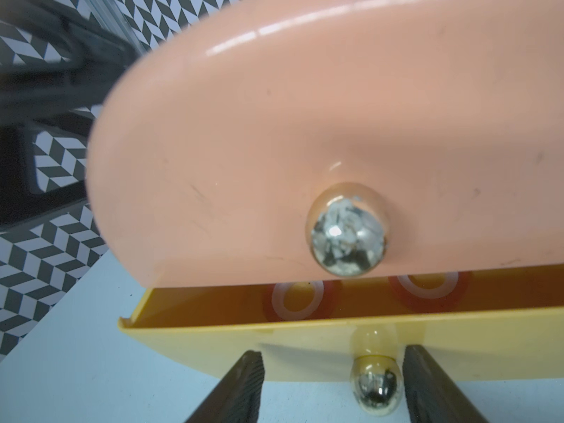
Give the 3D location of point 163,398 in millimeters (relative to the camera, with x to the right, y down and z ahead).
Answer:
(-118, 176, 251)

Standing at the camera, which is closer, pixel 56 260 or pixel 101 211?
pixel 101 211

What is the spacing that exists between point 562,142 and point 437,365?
66 millimetres

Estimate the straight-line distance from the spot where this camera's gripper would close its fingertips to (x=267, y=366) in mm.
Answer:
41

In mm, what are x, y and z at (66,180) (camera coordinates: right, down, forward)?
(-393, -52, 495)

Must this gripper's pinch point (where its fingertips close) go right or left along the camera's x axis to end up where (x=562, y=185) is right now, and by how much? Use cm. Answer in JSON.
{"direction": "right", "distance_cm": 4.5}

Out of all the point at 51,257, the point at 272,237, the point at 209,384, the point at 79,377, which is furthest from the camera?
the point at 51,257

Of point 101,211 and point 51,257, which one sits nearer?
point 101,211

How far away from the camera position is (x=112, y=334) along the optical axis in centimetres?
33.3

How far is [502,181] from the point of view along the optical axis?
0.154 ft

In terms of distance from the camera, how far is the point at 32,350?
37.3 centimetres

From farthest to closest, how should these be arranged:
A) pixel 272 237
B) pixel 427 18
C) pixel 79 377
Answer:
pixel 79 377, pixel 272 237, pixel 427 18

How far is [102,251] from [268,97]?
1.915ft

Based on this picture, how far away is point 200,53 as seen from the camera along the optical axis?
0.047m

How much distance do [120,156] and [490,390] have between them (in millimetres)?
275

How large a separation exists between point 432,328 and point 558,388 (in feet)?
0.671

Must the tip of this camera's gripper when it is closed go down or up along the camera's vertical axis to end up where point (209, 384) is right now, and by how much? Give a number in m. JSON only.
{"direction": "down", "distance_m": 0.109}

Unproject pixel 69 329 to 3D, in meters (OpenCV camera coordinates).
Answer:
(-0.297, 0.157, 0.373)

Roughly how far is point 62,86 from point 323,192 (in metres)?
0.079

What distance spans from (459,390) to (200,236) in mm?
83

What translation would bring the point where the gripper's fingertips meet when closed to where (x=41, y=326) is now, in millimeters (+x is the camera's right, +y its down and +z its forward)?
(-379, 110, 314)

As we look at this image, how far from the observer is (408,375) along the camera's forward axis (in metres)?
0.076

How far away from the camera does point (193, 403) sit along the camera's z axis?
0.238 meters

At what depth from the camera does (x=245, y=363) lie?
7.9cm

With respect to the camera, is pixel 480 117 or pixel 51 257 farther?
pixel 51 257

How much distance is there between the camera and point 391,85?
4.3 cm

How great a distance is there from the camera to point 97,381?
295 mm
